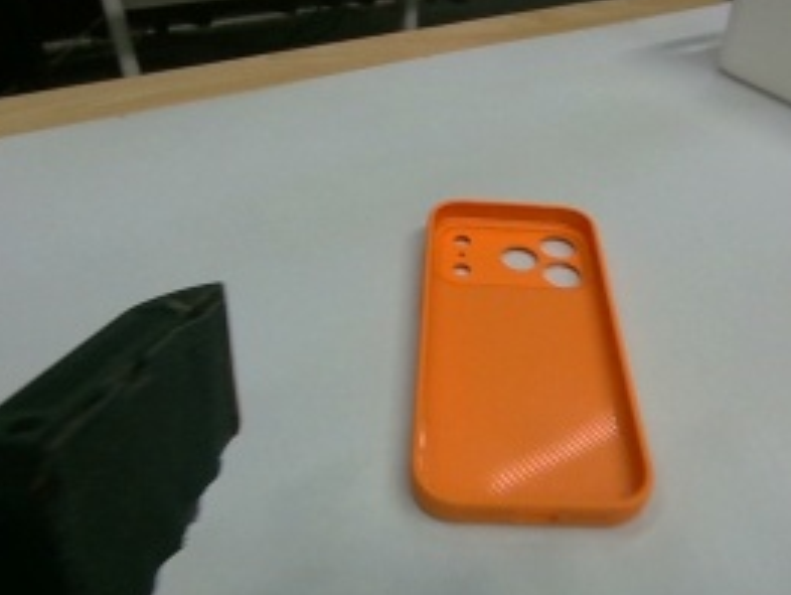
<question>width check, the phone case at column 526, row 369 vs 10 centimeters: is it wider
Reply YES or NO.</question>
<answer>NO.</answer>
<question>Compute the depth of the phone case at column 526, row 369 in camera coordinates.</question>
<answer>0.244 meters.</answer>
